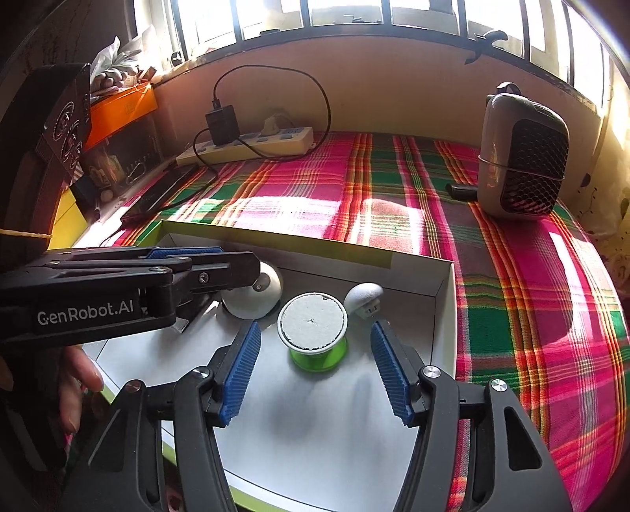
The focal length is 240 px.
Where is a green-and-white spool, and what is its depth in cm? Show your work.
Position in the image: (311, 324)
Edge pixels: (278, 332), (345, 332)
Apparent size = 345 - 278 = 67 px
Real size ≈ 3.2 cm
Depth = focal length · real size / apparent size = 240 · 3.2 / 67 = 11.5 cm
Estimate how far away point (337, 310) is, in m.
0.116
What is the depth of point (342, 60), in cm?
30.7
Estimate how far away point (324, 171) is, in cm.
29.2
